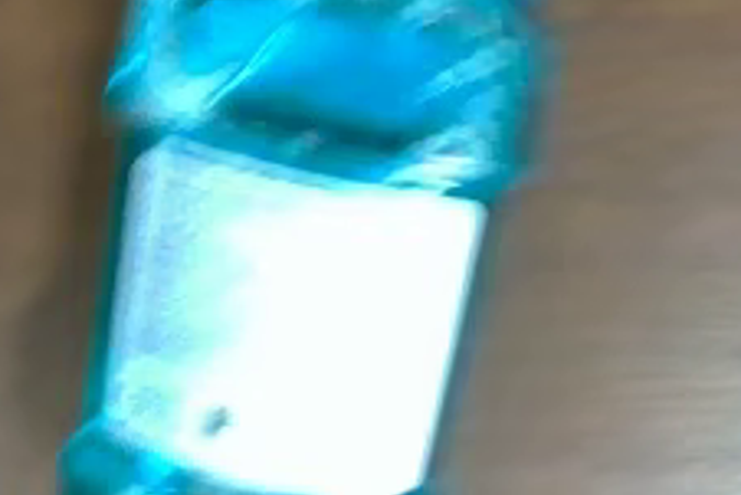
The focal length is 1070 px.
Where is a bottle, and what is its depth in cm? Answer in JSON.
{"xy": [322, 83], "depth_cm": 17.9}
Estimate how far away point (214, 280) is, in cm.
18.8
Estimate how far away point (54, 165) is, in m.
0.226
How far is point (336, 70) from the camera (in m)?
0.178
